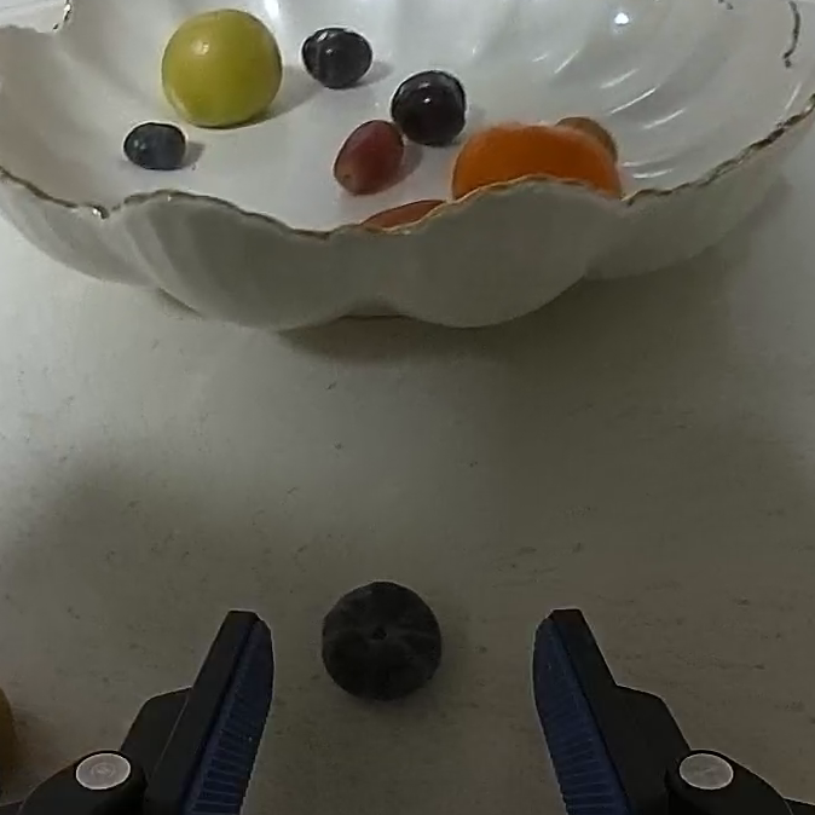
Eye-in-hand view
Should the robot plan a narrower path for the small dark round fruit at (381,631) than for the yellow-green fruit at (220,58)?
yes

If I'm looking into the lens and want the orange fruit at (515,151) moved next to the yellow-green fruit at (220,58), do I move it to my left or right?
right

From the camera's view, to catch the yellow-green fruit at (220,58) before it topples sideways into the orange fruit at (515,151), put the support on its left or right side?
right

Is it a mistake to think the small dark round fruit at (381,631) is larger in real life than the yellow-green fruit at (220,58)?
yes

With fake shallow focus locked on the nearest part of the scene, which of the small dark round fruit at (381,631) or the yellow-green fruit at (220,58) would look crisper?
the small dark round fruit

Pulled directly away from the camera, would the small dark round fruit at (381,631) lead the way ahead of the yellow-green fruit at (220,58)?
no

